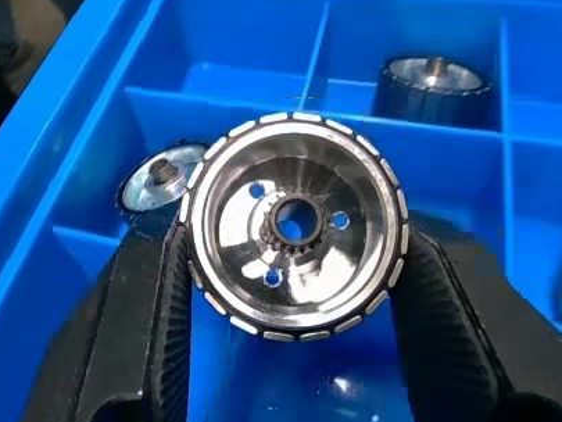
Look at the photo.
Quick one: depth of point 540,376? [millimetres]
66
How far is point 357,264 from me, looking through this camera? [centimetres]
9.0
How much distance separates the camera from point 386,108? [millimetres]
167
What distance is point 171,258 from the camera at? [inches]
3.2
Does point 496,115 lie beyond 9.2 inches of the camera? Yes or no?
no
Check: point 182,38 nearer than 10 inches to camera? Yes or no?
yes
